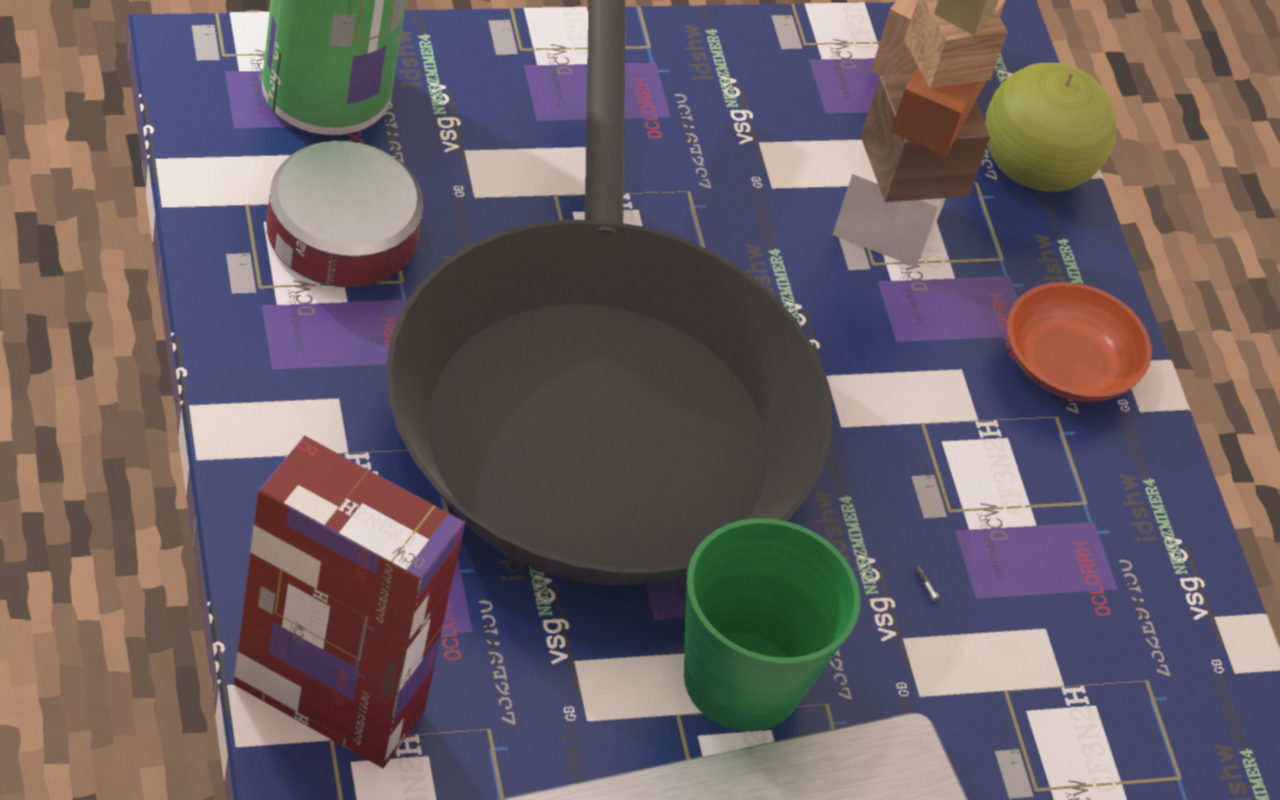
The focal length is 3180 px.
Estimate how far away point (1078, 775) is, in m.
1.635
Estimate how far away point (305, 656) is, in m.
1.532
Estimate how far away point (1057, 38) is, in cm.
317.5
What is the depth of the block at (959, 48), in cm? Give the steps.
True size ~ 5.3 cm
Opposite edges: (904, 39), (998, 55)
Size in the image = sqrt((998 - 904)**2 + (55 - 39)**2) = 95 px
Depth = focal length * true size / size in the image = 3180 * 5.3 / 95 = 177.4 cm
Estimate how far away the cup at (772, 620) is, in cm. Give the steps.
True size ~ 10.5 cm
Opposite edges: (768, 727), (776, 520)
Size in the image = sqrt((776 - 768)**2 + (727 - 520)**2) = 207 px
Depth = focal length * true size / size in the image = 3180 * 10.5 / 207 = 161.3 cm
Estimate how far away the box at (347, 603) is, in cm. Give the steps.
True size ~ 10.5 cm
Opposite edges: (250, 551), (436, 652)
Size in the image = sqrt((436 - 250)**2 + (652 - 551)**2) = 212 px
Depth = focal length * true size / size in the image = 3180 * 10.5 / 212 = 157.5 cm
